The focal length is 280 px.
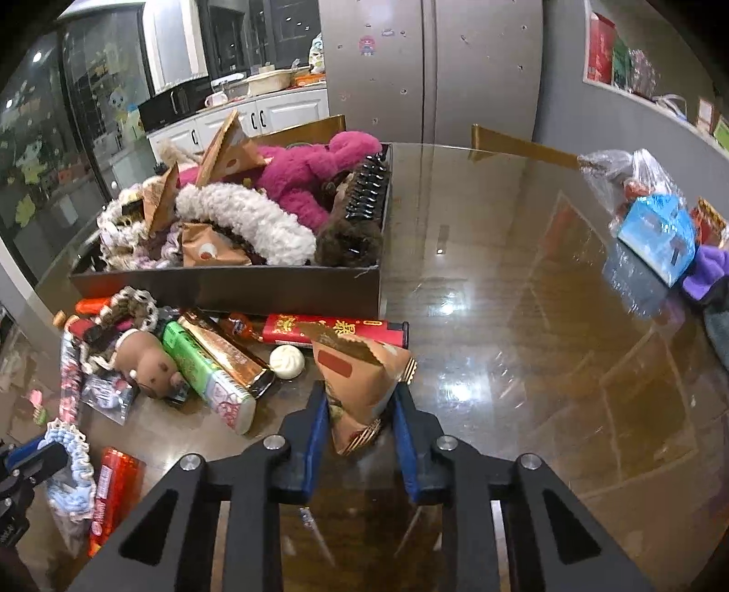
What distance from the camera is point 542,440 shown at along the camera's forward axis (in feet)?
0.35

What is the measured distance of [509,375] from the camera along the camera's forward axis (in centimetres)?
13.5

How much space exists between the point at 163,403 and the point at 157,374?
2.9 cm

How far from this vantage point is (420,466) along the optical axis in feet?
0.22

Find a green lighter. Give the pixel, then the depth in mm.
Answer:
(204, 374), 121 mm

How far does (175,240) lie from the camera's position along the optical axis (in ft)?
0.57

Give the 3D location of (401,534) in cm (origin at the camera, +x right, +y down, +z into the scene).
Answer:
(1.6, 10.0, 8.6)

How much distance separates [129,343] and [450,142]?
1268 millimetres

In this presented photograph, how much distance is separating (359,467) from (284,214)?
138mm

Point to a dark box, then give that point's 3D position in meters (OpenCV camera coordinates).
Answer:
(227, 287), at (-0.077, -0.006, 0.146)

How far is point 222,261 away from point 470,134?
1.21m

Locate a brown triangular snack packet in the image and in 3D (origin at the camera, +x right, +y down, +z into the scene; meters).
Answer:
[360, 364], at (-0.001, 0.024, 0.098)

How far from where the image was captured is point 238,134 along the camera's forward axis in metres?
0.15

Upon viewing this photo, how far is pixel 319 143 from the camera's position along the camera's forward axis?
485mm

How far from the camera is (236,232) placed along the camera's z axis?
0.16 meters

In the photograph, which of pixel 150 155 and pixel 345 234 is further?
pixel 150 155

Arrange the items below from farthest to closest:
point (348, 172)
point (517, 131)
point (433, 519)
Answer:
point (517, 131)
point (348, 172)
point (433, 519)

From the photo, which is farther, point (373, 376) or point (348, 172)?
point (348, 172)

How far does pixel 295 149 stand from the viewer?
0.19 m

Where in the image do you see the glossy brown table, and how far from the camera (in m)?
(525, 364), 0.138 m

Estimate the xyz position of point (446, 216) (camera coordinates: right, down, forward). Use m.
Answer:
(0.075, -0.073, 0.244)
